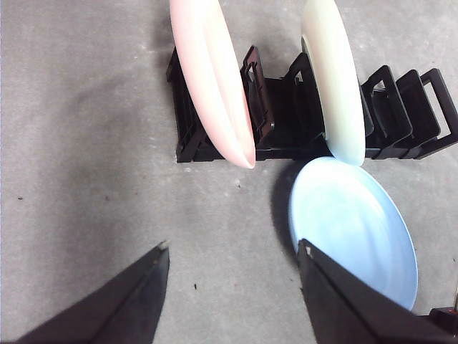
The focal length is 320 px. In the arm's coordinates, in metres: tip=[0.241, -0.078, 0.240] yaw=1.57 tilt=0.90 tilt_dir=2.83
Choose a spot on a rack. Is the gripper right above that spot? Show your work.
Rack: pixel (286, 118)
Where the gripper would land: (153, 306)
Gap right in the picture ≈ 0.142 m
Gap up in the picture ≈ 0.228 m
Picture right, in the arm's axes = (cos(yaw), sin(yaw)) = (cos(1.57), sin(1.57)) = (0.001, 1.000)
Picture up, in the arm's axes = (-sin(yaw), cos(yaw)) = (-1.000, 0.001)
Move = gap right × picture right + gap up × picture up = 0.142 × (0.001, 1.000) + 0.228 × (-1.000, 0.001) = (-0.228, 0.142) m
Goal = tip + move = (0.241, -0.078) + (-0.228, 0.142) = (0.013, 0.064) m
Distance to move = √((-0.228)² + 0.142²) = 0.269 m
Lined up (within 0.02 m)? 0.269 ≥ 0.02, so no
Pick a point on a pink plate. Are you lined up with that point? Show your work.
Pink plate: pixel (211, 79)
Where the gripper would land: (153, 306)
Gap right in the picture ≈ 0.004 m
Gap up in the picture ≈ 0.140 m
Picture right, in the arm's axes = (cos(yaw), sin(yaw)) = (cos(1.57), sin(1.57)) = (0.001, 1.000)
Picture up, in the arm's axes = (-sin(yaw), cos(yaw)) = (-1.000, 0.001)
Move = gap right × picture right + gap up × picture up = 0.004 × (0.001, 1.000) + 0.140 × (-1.000, 0.001) = (-0.140, 0.004) m
Goal = tip + move = (0.241, -0.078) + (-0.140, 0.004) = (0.101, -0.074) m
Distance to move = √((-0.140)² + 0.004²) = 0.140 m
Lined up (within 0.02 m)? 0.140 ≥ 0.02, so no
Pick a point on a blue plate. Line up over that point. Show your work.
Blue plate: pixel (358, 223)
Where the gripper would land: (153, 306)
Gap right in the picture ≈ 0.253 m
Gap up in the picture ≈ 0.108 m
Picture right, in the arm's axes = (cos(yaw), sin(yaw)) = (cos(1.57), sin(1.57)) = (0.001, 1.000)
Picture up, in the arm's axes = (-sin(yaw), cos(yaw)) = (-1.000, 0.001)
Move = gap right × picture right + gap up × picture up = 0.253 × (0.001, 1.000) + 0.108 × (-1.000, 0.001) = (-0.108, 0.253) m
Goal = tip + move = (0.241, -0.078) + (-0.108, 0.253) = (0.133, 0.175) m
Distance to move = √((-0.108)² + 0.253²) = 0.275 m
Lined up before moving (within 0.02 m)? 0.275 ≥ 0.02, so no
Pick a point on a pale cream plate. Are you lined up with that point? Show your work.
Pale cream plate: pixel (333, 79)
Where the gripper would land: (153, 306)
Gap right in the picture ≈ 0.117 m
Gap up in the picture ≈ 0.178 m
Picture right, in the arm's axes = (cos(yaw), sin(yaw)) = (cos(1.57), sin(1.57)) = (0.001, 1.000)
Picture up, in the arm's axes = (-sin(yaw), cos(yaw)) = (-1.000, 0.001)
Move = gap right × picture right + gap up × picture up = 0.117 × (0.001, 1.000) + 0.178 × (-1.000, 0.001) = (-0.178, 0.117) m
Goal = tip + move = (0.241, -0.078) + (-0.178, 0.117) = (0.063, 0.039) m
Distance to move = √((-0.178)² + 0.117²) = 0.213 m
Lined up (within 0.02 m)? 0.213 ≥ 0.02, so no
